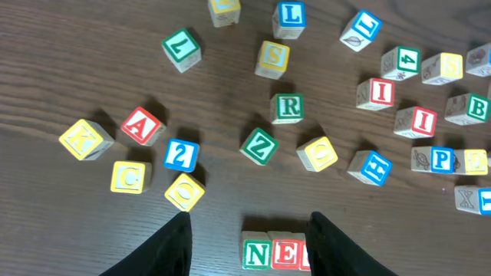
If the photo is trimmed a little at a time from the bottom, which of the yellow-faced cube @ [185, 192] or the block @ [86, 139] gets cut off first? The yellow-faced cube.
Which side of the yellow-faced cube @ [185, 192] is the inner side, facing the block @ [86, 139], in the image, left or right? Left.
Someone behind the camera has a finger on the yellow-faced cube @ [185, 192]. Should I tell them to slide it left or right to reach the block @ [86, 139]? Left.
